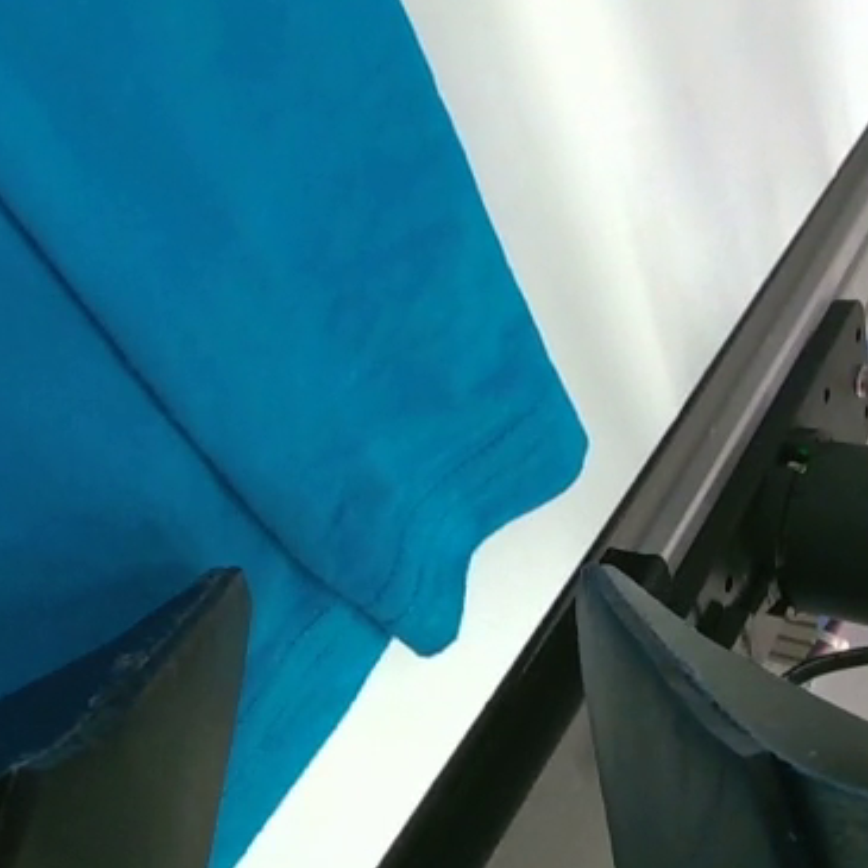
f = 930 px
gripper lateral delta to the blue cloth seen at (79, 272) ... Left: 5 cm.
